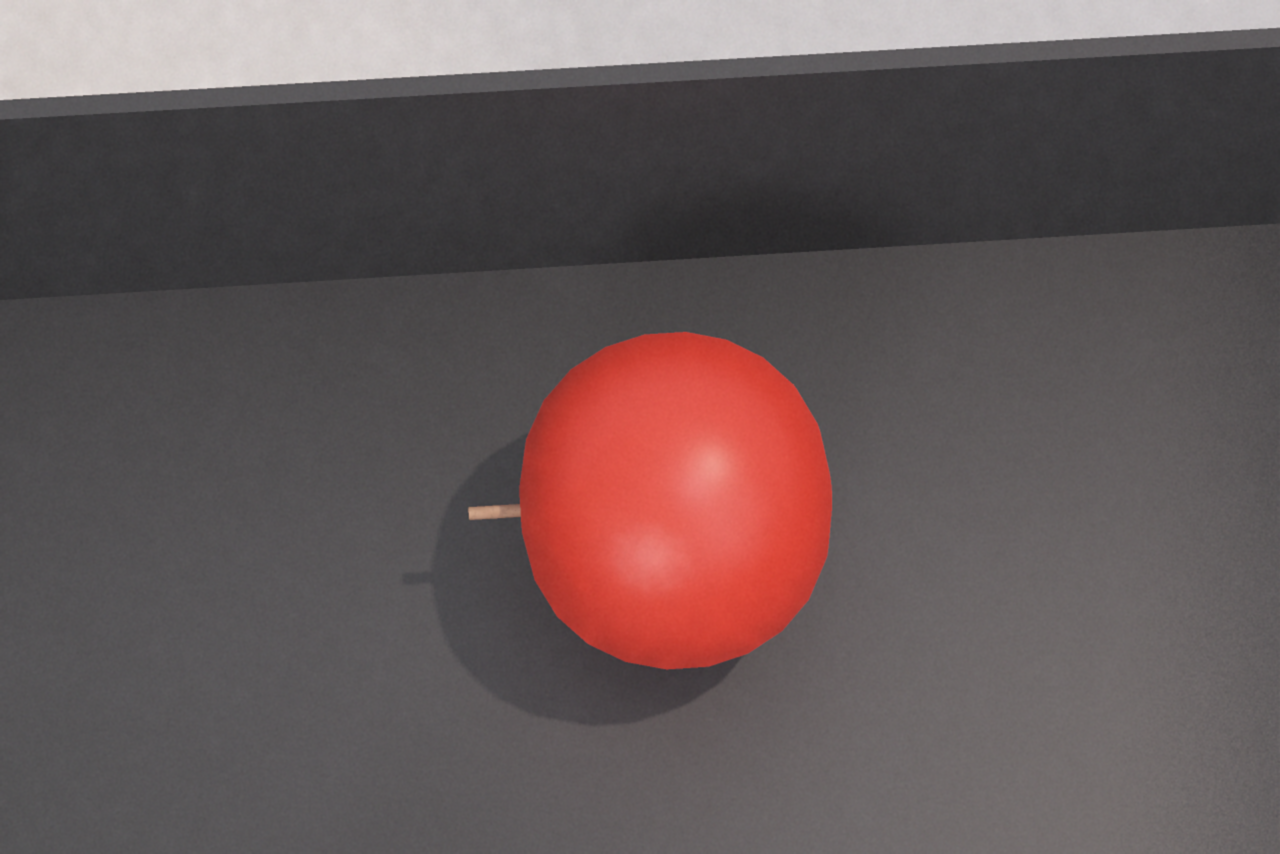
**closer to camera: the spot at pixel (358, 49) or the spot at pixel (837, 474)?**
the spot at pixel (837, 474)

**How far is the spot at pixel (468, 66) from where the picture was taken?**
roughly 156.7 centimetres

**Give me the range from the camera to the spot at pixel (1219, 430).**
roughly 43.5 centimetres

